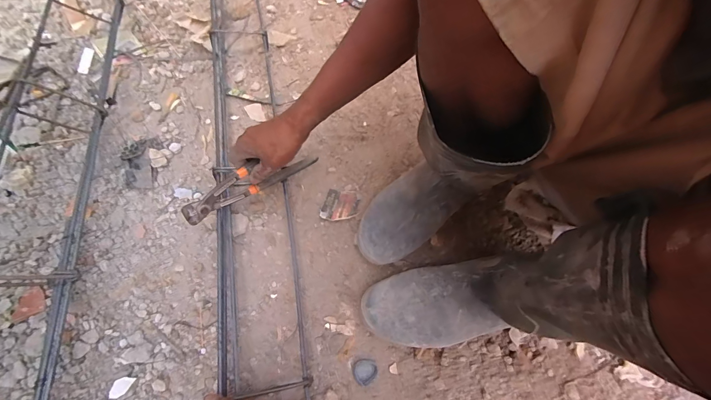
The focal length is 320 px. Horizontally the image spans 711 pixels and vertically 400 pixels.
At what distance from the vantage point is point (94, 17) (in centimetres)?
71.2

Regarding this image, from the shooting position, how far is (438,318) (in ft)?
1.482

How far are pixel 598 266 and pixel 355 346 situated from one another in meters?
0.345

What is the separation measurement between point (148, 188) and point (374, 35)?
1.475 ft

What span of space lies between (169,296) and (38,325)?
6.43 inches

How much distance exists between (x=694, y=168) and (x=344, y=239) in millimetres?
427

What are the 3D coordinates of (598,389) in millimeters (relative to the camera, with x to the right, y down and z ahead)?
(347, 272, 464)

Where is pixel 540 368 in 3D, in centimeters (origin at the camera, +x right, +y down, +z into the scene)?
(26.8, 24.5, 47.1)

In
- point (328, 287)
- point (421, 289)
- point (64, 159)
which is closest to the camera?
point (421, 289)

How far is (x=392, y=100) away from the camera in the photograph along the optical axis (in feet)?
2.241

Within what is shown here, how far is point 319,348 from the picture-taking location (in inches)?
18.41

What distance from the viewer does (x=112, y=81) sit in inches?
25.73

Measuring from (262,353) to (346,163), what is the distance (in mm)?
345

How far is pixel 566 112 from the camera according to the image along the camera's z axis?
9.09 inches

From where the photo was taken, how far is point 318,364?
460 millimetres

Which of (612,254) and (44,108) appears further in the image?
(44,108)

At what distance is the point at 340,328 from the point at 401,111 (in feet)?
1.434

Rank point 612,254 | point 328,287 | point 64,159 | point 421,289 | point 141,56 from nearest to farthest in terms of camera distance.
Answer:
point 612,254 < point 421,289 < point 328,287 < point 64,159 < point 141,56

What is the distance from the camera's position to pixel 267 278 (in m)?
0.510

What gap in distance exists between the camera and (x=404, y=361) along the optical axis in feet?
1.552

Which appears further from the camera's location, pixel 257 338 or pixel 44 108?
pixel 44 108

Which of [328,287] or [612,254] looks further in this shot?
[328,287]

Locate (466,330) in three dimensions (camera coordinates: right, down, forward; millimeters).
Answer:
(154, 182, 450)
